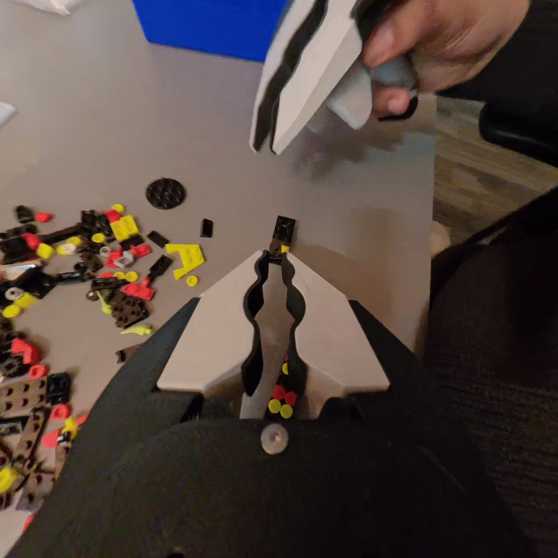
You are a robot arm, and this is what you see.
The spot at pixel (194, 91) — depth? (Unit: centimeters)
26.2 cm
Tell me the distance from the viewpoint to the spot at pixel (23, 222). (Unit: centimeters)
17.7 cm
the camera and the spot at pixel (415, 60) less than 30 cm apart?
yes
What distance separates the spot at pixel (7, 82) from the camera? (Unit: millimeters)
227 mm
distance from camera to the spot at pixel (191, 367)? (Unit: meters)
0.069 m
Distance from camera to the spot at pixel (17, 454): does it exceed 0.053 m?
yes
